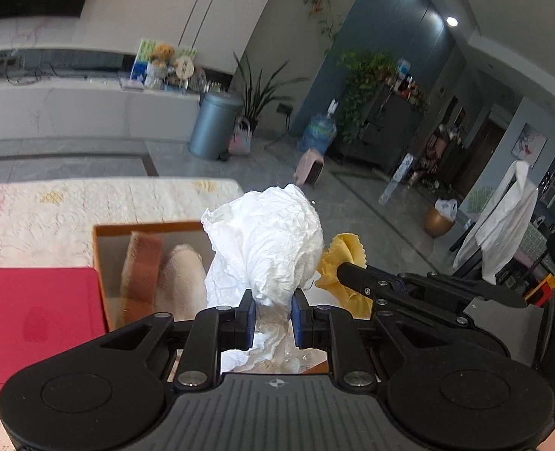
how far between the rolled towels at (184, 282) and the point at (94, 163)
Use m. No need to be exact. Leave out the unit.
1.3
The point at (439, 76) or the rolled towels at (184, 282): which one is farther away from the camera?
point at (439, 76)
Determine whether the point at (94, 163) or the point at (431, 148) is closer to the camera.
point at (94, 163)
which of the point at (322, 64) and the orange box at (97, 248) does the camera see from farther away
point at (322, 64)
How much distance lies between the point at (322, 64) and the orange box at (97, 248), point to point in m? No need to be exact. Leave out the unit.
2.5
